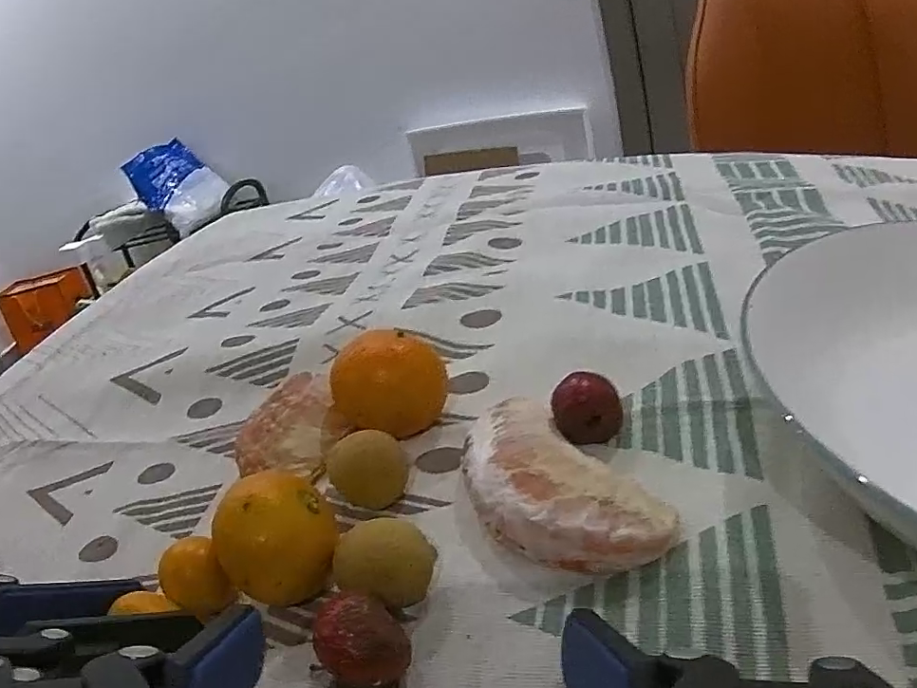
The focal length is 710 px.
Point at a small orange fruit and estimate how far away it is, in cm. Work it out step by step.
Pixel: (387, 373)
Edges: (331, 365), (445, 397)
Apparent size = √((445 − 331)² + (397 − 365)²) = 118 px
True size ≈ 4.4 cm
Depth = focal length × true size ÷ apparent size = 710 × 4.4 ÷ 118 = 26.5 cm
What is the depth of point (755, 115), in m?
0.569
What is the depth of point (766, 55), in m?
0.560
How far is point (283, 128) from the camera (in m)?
1.766
